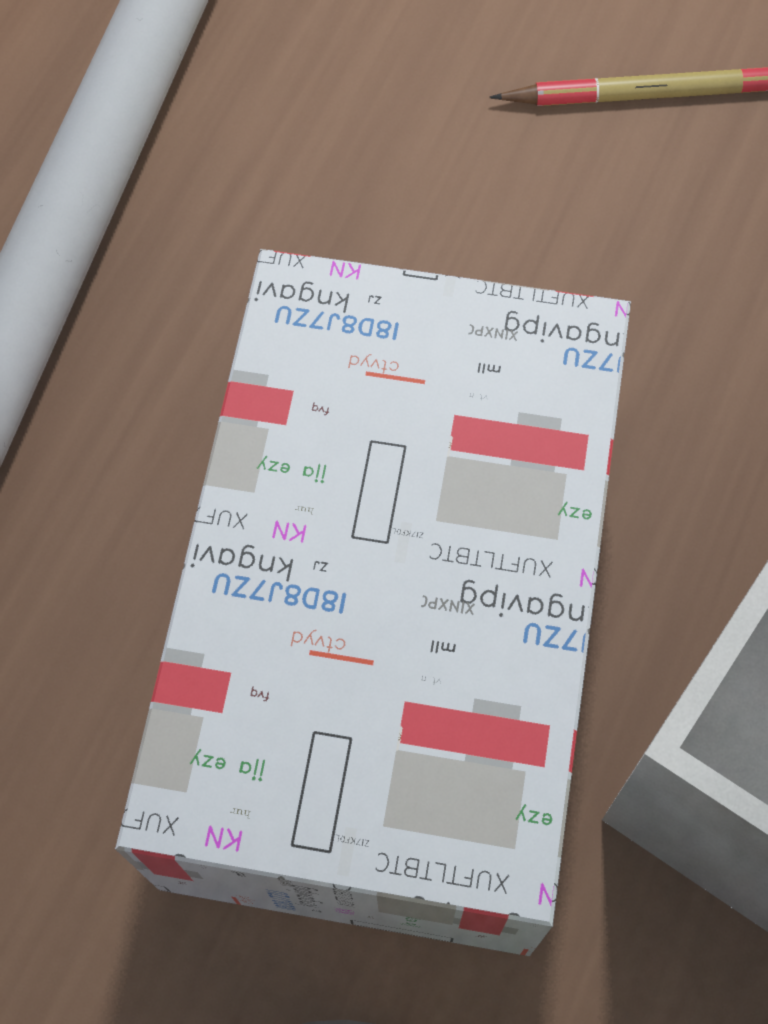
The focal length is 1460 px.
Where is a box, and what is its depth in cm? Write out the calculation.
Position in the image: (386, 606)
Endpoints: (329, 920), (421, 272)
Size in the image = √((421 − 329)² + (920 − 272)²) = 654 px
Physical size ≈ 16.5 cm
Depth = focal length × physical size / size in the image = 1460 × 16.5 / 654 = 36.8 cm
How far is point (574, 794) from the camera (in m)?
0.384
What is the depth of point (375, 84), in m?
0.474
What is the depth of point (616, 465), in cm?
42.1
